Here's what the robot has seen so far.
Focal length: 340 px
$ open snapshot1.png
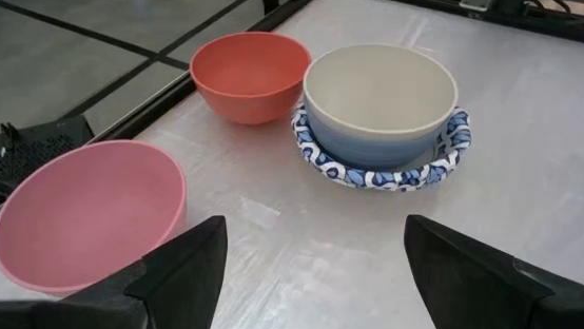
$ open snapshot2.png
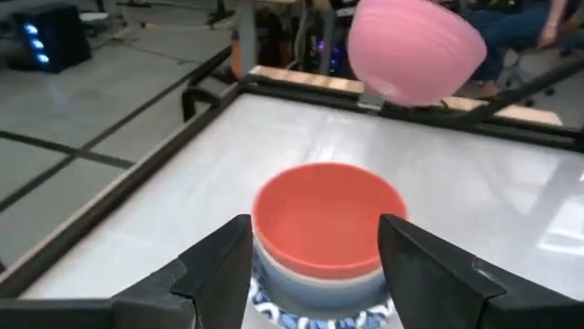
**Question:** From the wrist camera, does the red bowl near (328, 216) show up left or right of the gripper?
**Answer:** Right

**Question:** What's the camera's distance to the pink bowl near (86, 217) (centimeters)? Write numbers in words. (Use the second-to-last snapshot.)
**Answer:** Thirty-three centimetres

